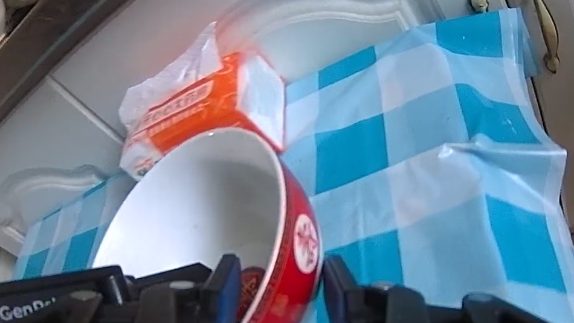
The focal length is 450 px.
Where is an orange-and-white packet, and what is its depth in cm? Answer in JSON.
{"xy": [237, 89], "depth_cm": 33.8}
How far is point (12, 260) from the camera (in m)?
0.76
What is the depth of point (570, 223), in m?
0.62
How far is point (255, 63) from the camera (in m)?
0.38
